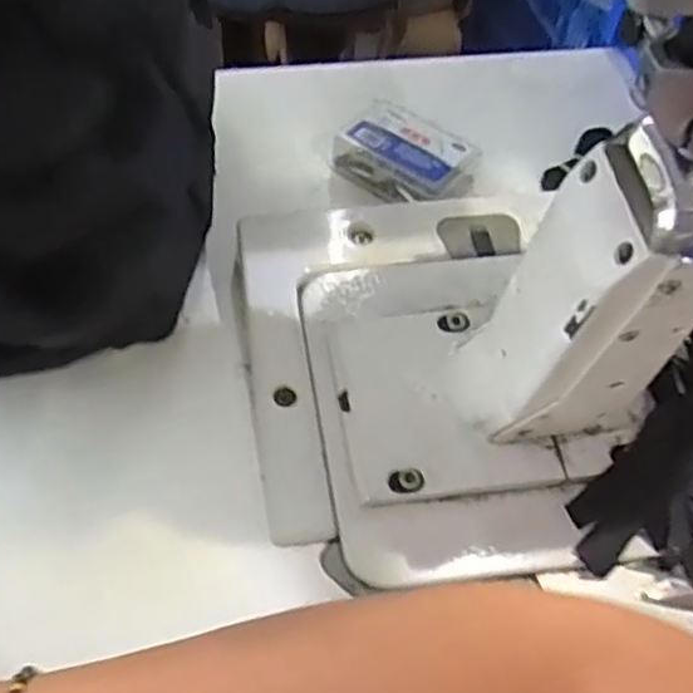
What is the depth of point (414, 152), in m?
0.530
